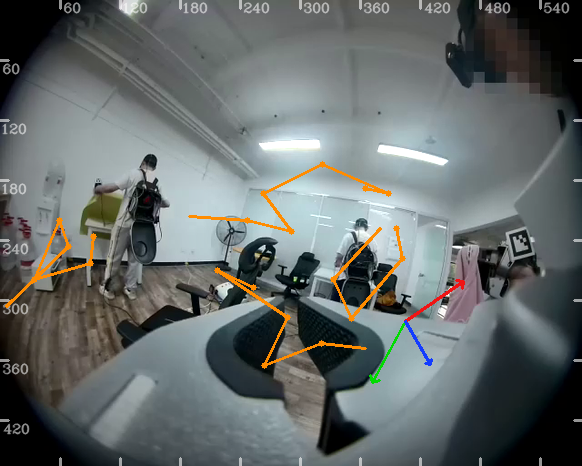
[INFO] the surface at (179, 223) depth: 253cm
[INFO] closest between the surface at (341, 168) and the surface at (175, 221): the surface at (175, 221)
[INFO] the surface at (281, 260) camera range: 336cm
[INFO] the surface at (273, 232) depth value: 356cm
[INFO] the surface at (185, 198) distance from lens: 254cm
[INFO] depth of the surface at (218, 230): 343cm
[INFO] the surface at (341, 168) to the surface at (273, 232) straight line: 249cm
